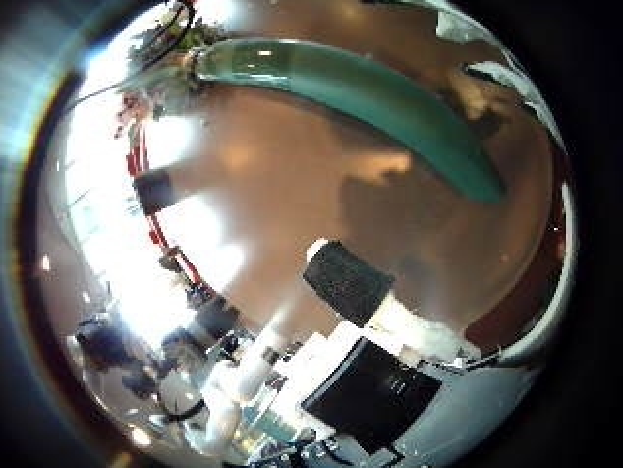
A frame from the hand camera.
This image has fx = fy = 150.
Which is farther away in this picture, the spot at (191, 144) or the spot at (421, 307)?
The spot at (191, 144).

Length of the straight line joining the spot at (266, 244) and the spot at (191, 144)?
20.2 cm.

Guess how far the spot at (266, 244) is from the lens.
19.0 cm.

